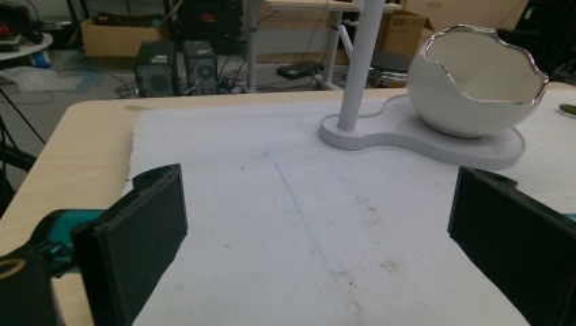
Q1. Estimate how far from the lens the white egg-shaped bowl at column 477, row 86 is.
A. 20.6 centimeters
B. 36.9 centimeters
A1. B. 36.9 centimeters

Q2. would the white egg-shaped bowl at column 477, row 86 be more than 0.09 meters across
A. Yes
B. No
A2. A. Yes

